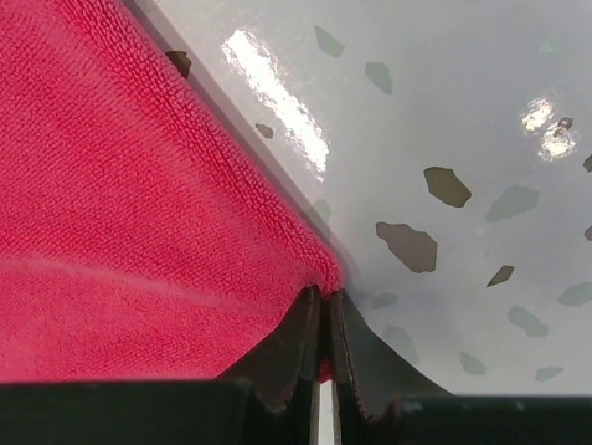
**Question:** what's the real distance the spot at pixel (349, 243) to the spot at pixel (4, 185)
Report lengths in m.
**Answer:** 0.106m.

**Question:** What distance is the spot at pixel (319, 271) from the camera at? Report lengths in m.
**Answer:** 0.143m.

**Question:** which one closer to camera, the spot at pixel (565, 168) or the spot at pixel (349, 243)?
**Answer:** The spot at pixel (565, 168).

**Question:** What's the camera depth reading for the spot at pixel (588, 331)? Report lengths in m.
**Answer:** 0.134m.

**Question:** which is nearer, the spot at pixel (4, 185) or the spot at pixel (299, 128)
**Answer:** The spot at pixel (299, 128).

**Question:** Camera-to-spot at pixel (364, 225) range? Report lengths in m.
**Answer:** 0.136m.

**Question:** Measure how far the spot at pixel (299, 128) and the spot at pixel (364, 225) are from each other. Report lengths in m.
**Answer:** 0.032m.

